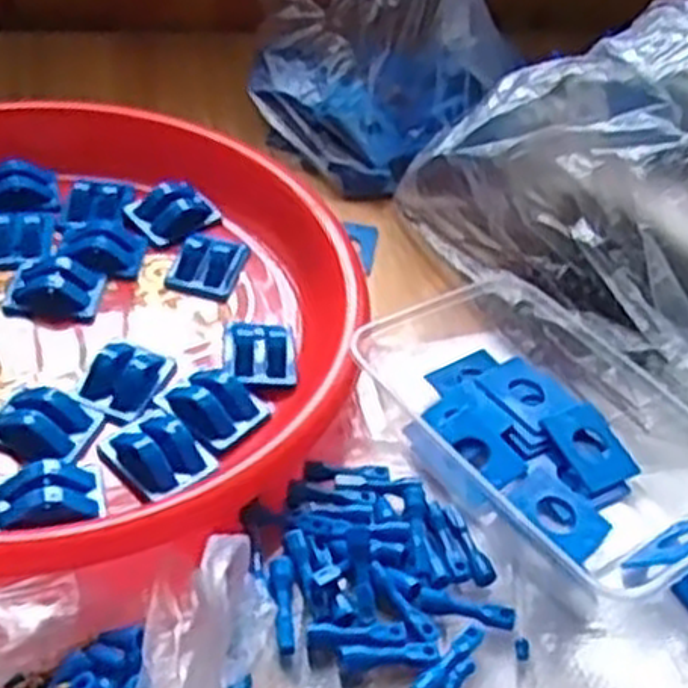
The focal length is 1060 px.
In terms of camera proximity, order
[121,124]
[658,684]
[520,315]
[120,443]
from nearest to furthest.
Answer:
1. [658,684]
2. [120,443]
3. [520,315]
4. [121,124]

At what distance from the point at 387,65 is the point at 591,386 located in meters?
0.228

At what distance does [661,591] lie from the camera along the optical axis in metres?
0.444

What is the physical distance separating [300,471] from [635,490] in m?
0.154

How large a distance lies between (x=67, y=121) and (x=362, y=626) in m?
0.334

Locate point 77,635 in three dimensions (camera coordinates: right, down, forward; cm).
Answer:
(-9.5, 10.4, 38.9)

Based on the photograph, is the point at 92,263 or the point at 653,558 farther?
the point at 92,263

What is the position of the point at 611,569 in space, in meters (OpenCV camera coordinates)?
(0.111, 0.093, 0.447)

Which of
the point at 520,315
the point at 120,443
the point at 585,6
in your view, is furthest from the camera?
the point at 585,6

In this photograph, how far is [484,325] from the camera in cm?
54.3

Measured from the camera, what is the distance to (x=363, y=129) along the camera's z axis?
61.7cm

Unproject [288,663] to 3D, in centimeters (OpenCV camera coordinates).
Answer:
(-2.1, 11.7, 40.0)

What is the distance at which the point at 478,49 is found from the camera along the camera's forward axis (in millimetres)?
615

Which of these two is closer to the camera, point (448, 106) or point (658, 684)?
point (658, 684)

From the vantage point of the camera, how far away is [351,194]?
2.050 ft

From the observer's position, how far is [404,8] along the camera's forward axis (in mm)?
593

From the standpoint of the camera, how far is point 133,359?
0.483m

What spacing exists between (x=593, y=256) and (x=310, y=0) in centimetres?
25.9

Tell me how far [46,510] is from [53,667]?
0.208 feet

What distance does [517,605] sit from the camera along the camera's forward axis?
429mm

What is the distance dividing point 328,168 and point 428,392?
0.607 feet

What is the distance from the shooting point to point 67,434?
457 mm

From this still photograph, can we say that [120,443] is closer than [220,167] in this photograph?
Yes
